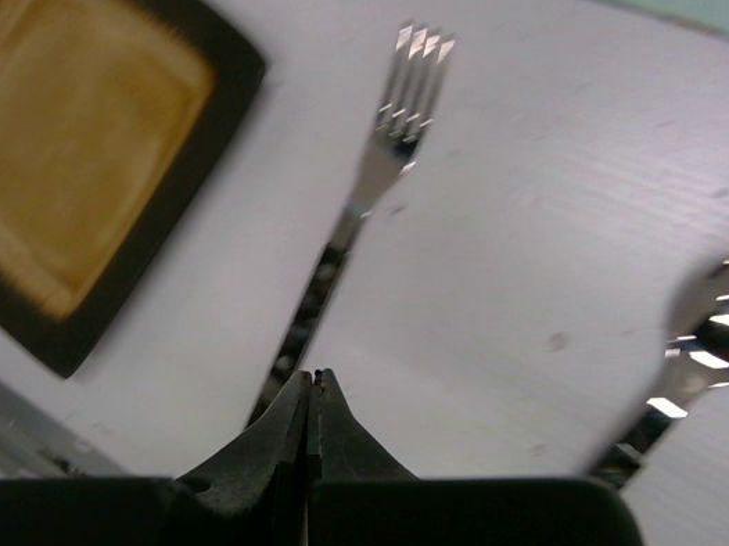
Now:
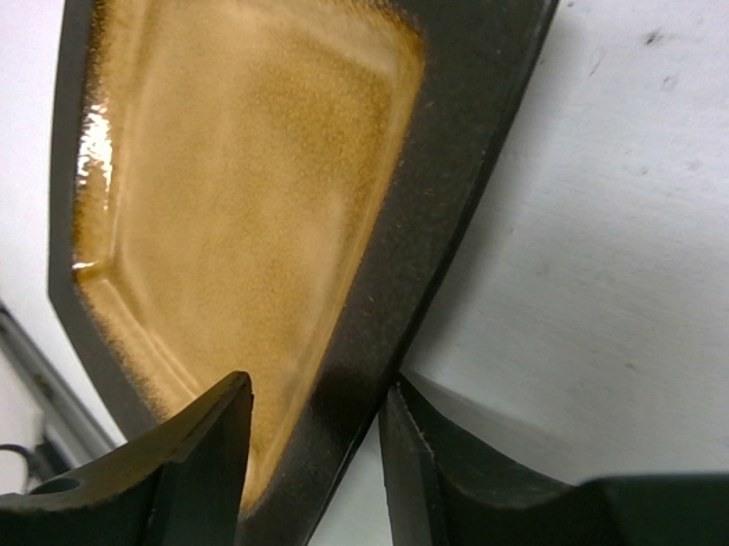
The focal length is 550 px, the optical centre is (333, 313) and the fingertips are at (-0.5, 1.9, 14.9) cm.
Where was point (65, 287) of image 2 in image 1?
out of view
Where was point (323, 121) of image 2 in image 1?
[153, 100]
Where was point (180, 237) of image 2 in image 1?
[32, 150]
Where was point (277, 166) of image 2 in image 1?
[121, 118]
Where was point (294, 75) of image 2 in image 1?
[140, 73]
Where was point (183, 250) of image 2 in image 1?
[33, 158]
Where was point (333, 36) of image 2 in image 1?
[168, 60]
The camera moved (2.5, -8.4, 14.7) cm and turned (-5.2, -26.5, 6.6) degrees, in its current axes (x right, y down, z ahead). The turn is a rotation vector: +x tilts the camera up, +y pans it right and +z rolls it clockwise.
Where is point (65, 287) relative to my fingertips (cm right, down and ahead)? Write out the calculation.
In image 1: out of view, so can't triangulate
Estimated depth ≈ 25.1 cm
Right of the camera = (x - centre x) · depth / focal length = (65 - 333) · 25.1 / 550 = -12.2 cm
Down from the camera = (y - centre y) · depth / focal length = (287 - 313) · 25.1 / 550 = -1.2 cm
From the fingertips = (right, down, depth) - fingertips = (-12.2, -1.2, 25.1) - (-0.5, 1.9, 14.9) = (-11.7, -3.1, 10.2) cm
Between the fingers? no
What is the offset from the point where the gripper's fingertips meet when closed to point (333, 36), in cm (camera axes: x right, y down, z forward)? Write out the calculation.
In image 1: (168, 60)
Lens distortion: too large to triangulate
Estimated depth ≈ 13.4 cm
Right of the camera = (x - centre x) · depth / focal length = (333 - 333) · 13.4 / 550 = 0.0 cm
Down from the camera = (y - centre y) · depth / focal length = (36 - 313) · 13.4 / 550 = -6.7 cm
From the fingertips = (right, down, depth) - fingertips = (0.0, -6.7, 13.4) - (-0.5, 1.9, 14.9) = (0.5, -8.6, -1.5) cm
Between the fingers? no
